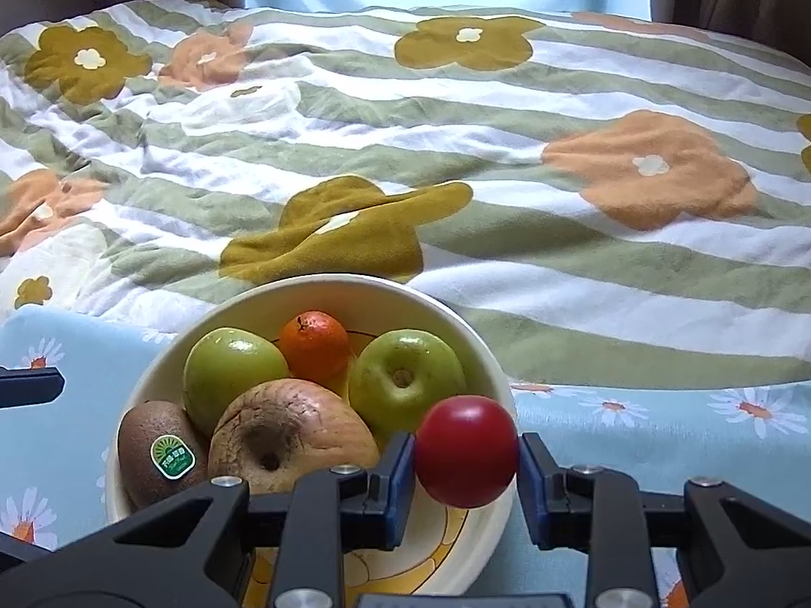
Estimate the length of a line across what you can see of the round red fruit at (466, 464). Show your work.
True size ≈ 2.9 cm
Edge pixels: (466, 395), (466, 508)
Apparent size = 508 - 395 = 113 px
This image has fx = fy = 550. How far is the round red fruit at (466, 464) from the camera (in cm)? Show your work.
Distance = focal length × true size / apparent size = 550 × 2.9 / 113 = 14.1 cm
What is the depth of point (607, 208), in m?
0.602
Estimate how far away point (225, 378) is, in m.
0.226
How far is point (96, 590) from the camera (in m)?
0.051
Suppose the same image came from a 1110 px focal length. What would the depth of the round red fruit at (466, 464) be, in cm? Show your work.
Distance = focal length × true size / apparent size = 1110 × 2.9 / 113 = 28.5 cm
